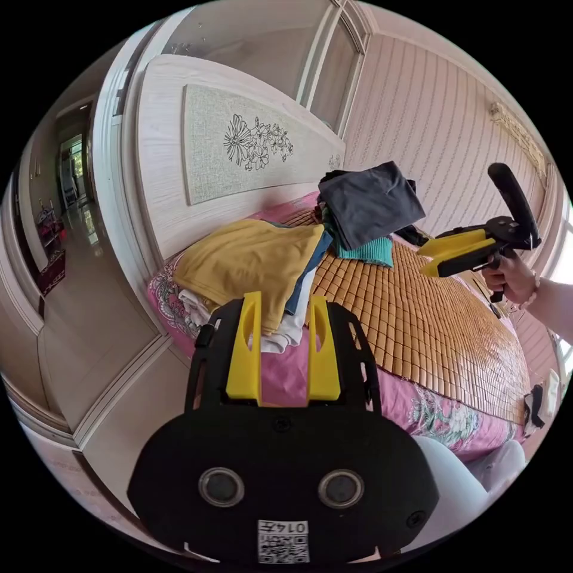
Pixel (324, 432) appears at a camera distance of 4.3 centimetres.
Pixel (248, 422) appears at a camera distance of 4.5 centimetres.
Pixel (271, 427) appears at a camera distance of 4.5 centimetres.
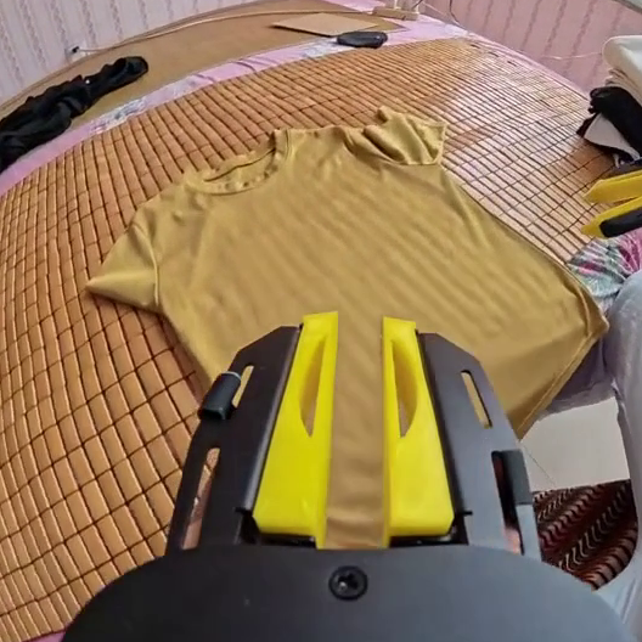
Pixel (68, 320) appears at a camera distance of 40.2 centimetres.
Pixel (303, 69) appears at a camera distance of 74.3 centimetres.
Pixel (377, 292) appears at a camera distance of 39.8 centimetres.
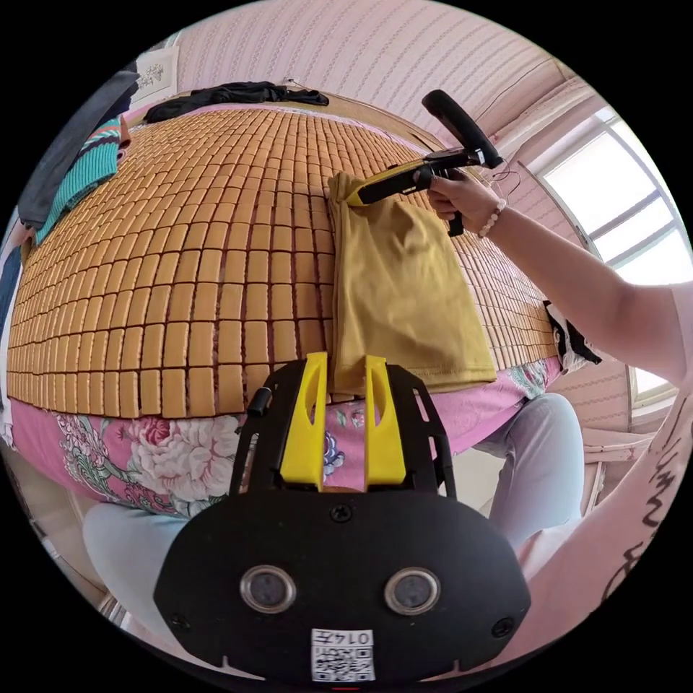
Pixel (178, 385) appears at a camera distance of 12.8 centimetres.
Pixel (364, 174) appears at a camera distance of 31.4 centimetres.
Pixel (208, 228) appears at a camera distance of 16.6 centimetres.
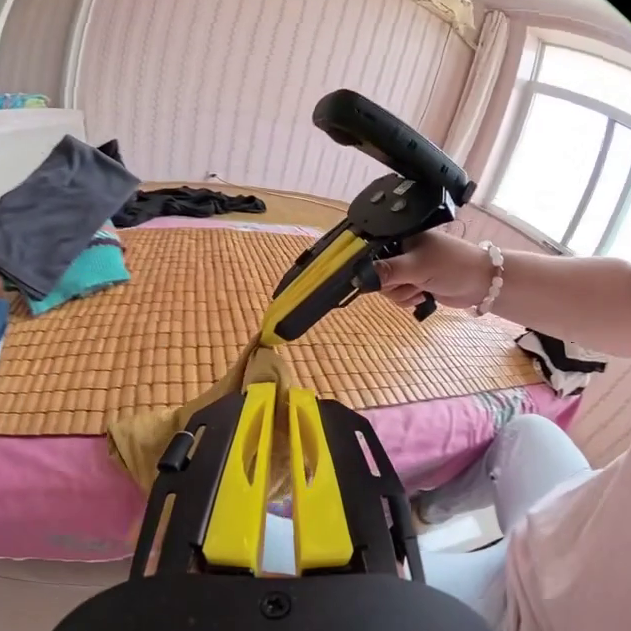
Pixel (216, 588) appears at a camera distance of 3.5 centimetres.
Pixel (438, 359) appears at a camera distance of 64.3 centimetres.
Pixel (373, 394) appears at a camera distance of 47.7 centimetres.
